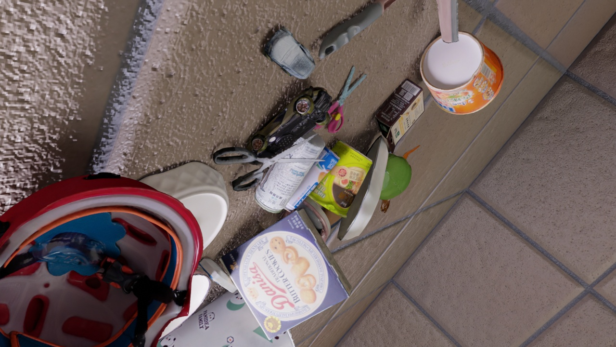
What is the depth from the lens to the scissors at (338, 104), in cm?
74.4
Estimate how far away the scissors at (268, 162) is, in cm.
65.1
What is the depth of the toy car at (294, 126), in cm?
65.1
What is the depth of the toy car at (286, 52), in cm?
55.4
